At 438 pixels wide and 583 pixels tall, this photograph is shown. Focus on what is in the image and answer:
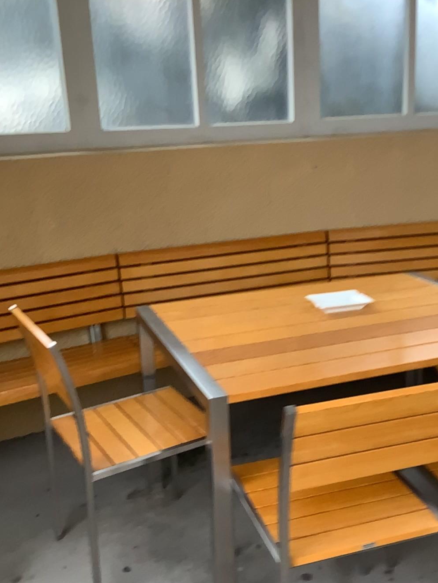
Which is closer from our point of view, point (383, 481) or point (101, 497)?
point (383, 481)

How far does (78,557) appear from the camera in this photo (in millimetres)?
2303

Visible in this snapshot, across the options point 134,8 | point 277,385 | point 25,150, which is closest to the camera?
point 277,385

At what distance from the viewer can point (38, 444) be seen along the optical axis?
10.3 feet

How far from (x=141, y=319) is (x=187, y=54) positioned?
1.64 meters

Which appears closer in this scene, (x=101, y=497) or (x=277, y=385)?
(x=277, y=385)

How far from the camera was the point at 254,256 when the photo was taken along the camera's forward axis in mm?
3429

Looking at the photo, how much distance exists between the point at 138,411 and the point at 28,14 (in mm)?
1813

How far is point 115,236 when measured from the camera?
3.24m

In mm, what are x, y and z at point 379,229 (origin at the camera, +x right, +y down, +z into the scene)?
(832, -319, 3596)

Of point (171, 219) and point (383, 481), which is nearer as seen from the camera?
point (383, 481)

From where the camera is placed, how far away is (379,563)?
7.22 ft

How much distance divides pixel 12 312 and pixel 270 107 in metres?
1.96

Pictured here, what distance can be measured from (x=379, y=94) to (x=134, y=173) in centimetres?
139

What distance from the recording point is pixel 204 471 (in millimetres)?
2896

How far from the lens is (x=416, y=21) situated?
11.8 feet

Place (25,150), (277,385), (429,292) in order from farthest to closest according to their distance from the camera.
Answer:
1. (25,150)
2. (429,292)
3. (277,385)

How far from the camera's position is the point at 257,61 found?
3.48m

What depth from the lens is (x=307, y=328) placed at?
2.19 meters

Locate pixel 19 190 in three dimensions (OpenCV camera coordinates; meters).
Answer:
(-0.84, -0.43, 3.00)

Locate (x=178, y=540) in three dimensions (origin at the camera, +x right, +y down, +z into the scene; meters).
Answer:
(-0.14, 0.84, 2.37)

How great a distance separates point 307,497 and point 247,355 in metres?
0.42

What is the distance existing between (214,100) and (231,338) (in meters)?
1.75
